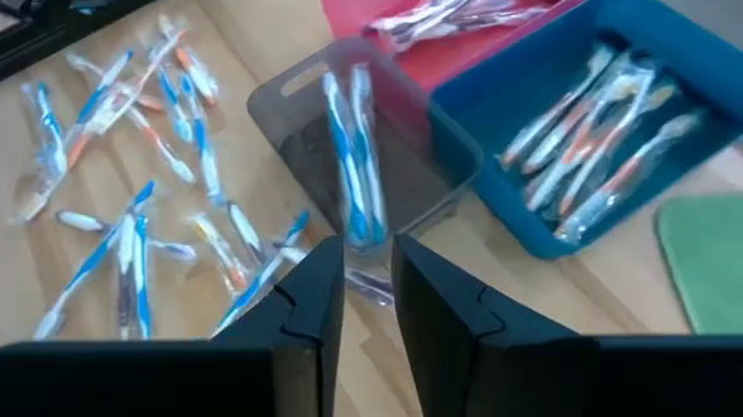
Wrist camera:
How far are the fingers' ends from the plastic-wrapped toothbrush located at (48, 329), in mm? Reply in plain English.
Estimated at 412 millimeters.
